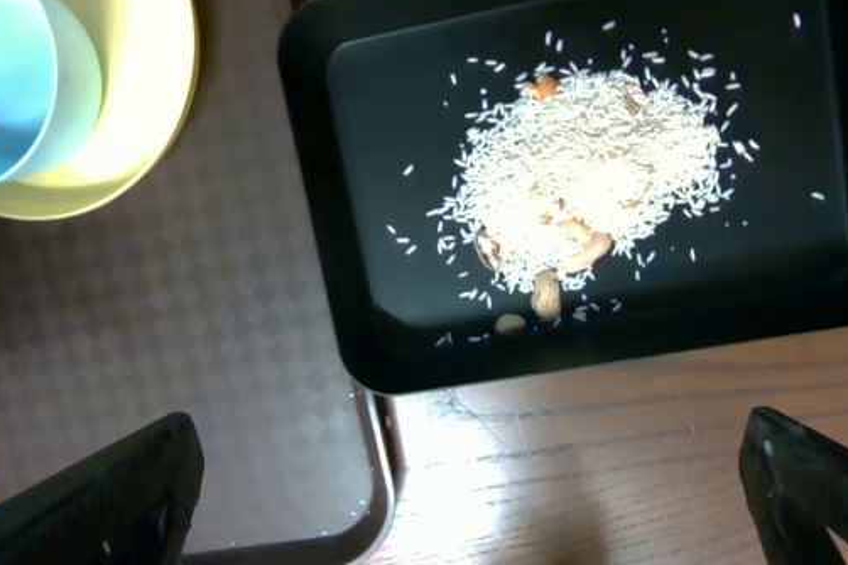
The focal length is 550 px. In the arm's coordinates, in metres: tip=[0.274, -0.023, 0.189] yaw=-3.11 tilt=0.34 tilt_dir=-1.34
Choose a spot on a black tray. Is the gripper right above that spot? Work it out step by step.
Black tray: pixel (823, 266)
Spot straight below the gripper: (487, 290)
Error right in the image: about 0.171 m
Error up in the image: about 0.016 m
Image right, in the arm's axes = (cos(yaw), sin(yaw)) = (cos(-3.11), sin(-3.11)) = (-1.000, -0.032)
Image up, in the arm's axes = (-sin(yaw), cos(yaw)) = (0.032, -1.000)
Move = error right * image right + error up * image up = 0.171 * (-1.000, -0.032) + 0.016 * (0.032, -1.000) = (-0.170, -0.021) m
Target = tip + move = (0.274, -0.023) + (-0.170, -0.021) = (0.104, -0.044) m
Distance to move = sqrt((-0.170)^2 + (-0.021)^2) = 0.171 m
Lined up (within 0.02 m)? 0.171 >= 0.02, so no
